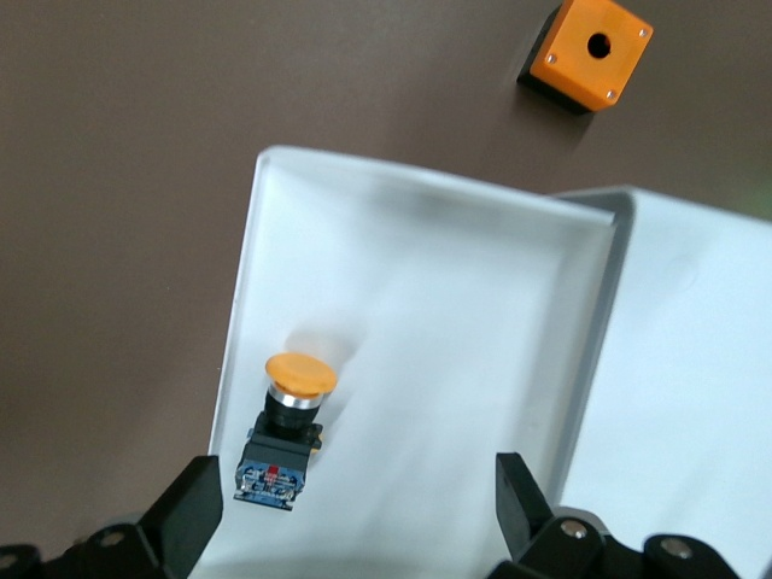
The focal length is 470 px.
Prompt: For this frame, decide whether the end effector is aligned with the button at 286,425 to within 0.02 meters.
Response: no

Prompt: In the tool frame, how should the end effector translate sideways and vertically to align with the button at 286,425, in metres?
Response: left by 0.044 meters and down by 0.023 meters

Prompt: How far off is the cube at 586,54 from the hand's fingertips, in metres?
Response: 0.400 meters

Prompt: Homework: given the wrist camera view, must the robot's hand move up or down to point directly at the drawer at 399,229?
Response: up

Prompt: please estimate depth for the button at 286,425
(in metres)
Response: 0.253 meters

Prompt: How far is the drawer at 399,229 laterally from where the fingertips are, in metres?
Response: right by 0.018 meters

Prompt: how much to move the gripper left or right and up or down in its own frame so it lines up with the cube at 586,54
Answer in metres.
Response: right by 0.185 meters and up by 0.236 meters

